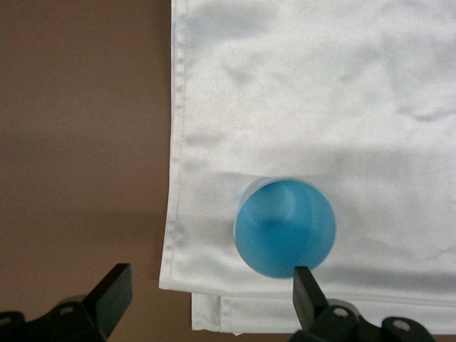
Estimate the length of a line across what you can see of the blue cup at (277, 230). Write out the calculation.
True size: about 8.4 cm
Edges: (237, 246), (332, 210)
Size in pixels = sqrt((332 - 237)^2 + (246 - 210)^2) = 102 px
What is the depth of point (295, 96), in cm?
27.3
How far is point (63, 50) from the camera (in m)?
0.269
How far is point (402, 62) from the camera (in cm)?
27.1
